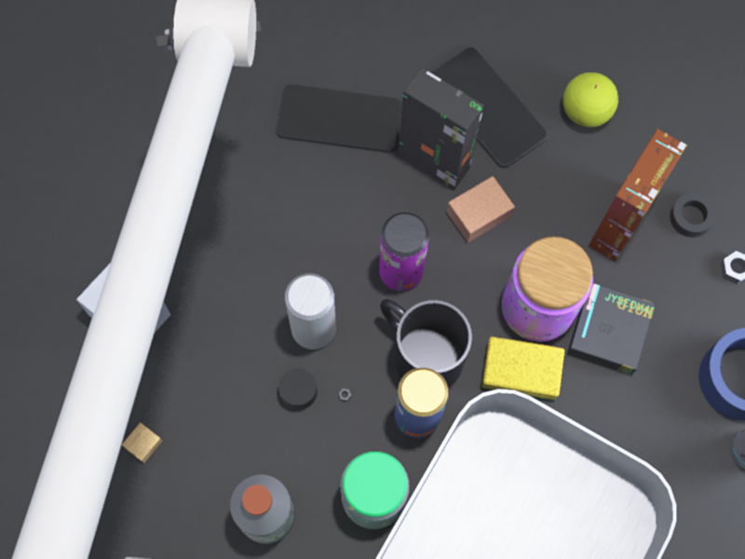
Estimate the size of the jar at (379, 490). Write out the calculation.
Actual size ~ 7.1 cm
Edge pixels: (341, 490), (408, 490)
Apparent size = 408 - 341 = 67 px
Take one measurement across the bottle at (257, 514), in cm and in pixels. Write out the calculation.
Actual size ~ 6.1 cm
Edge pixels: (242, 530), (284, 488)
Apparent size = sqrt((284 - 242)**2 + (530 - 488)**2) = 59 px
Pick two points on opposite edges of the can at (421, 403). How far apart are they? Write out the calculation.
Actual size ~ 5.0 cm
Edge pixels: (397, 395), (443, 410)
Apparent size = sqrt((443 - 397)**2 + (410 - 395)**2) = 48 px
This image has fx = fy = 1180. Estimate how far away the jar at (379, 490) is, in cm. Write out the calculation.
Depth = focal length * actual size / apparent size = 1180 * 7.1 / 67 = 125.0 cm
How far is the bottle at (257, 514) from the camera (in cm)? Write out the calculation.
Depth = focal length * actual size / apparent size = 1180 * 6.1 / 59 = 122.0 cm
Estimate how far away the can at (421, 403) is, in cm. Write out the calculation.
Depth = focal length * actual size / apparent size = 1180 * 5.0 / 48 = 122.9 cm
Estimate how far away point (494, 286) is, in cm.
142.5
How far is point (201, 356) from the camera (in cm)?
139.5
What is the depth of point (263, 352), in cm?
139.7
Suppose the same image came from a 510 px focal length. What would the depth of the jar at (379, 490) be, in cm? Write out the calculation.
Depth = focal length * actual size / apparent size = 510 * 7.1 / 67 = 54.0 cm
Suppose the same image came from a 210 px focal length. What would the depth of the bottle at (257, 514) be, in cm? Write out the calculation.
Depth = focal length * actual size / apparent size = 210 * 6.1 / 59 = 21.7 cm
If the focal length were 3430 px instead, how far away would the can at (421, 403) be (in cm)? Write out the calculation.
Depth = focal length * actual size / apparent size = 3430 * 5.0 / 48 = 357.3 cm
